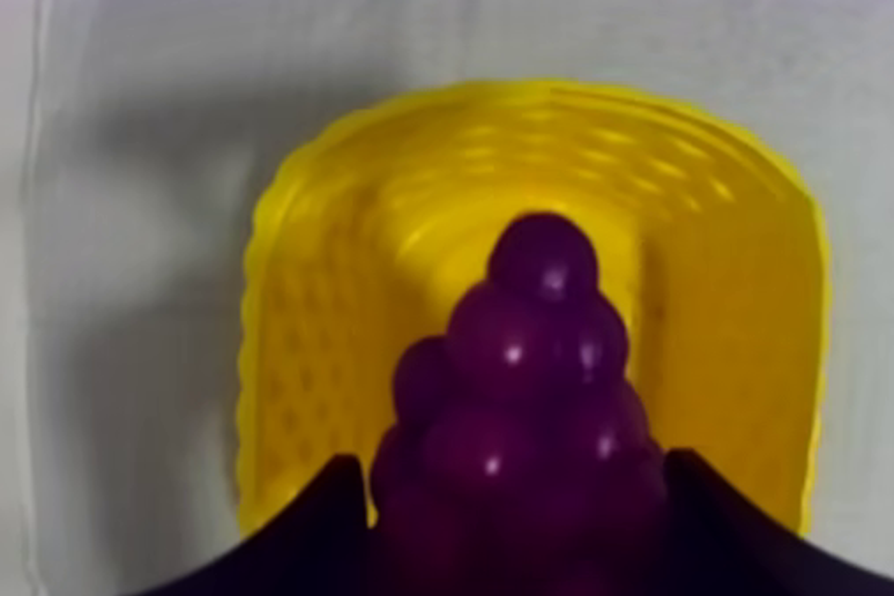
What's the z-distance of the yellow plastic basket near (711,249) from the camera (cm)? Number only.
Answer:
26.7
